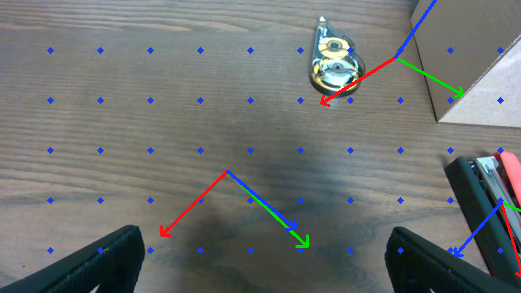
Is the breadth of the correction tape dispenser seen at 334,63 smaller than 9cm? Yes.
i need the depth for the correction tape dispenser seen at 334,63 Approximately 23.2cm.
